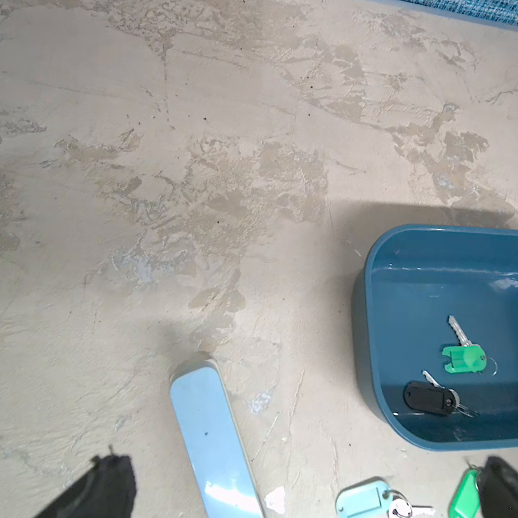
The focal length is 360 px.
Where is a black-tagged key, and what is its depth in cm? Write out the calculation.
Location: (427, 398)
Edge pixels: (403, 392), (455, 403)
Size in pixels = √((455 − 403)² + (403 − 392)²) = 53 px
True size ≈ 4.9 cm
Distance = focal length × true size / size in pixels = 360 × 4.9 / 53 = 33.3 cm
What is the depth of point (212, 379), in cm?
23.7
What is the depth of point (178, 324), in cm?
30.3
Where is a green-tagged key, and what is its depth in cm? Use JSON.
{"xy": [467, 356], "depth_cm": 34.4}
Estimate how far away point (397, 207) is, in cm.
38.1
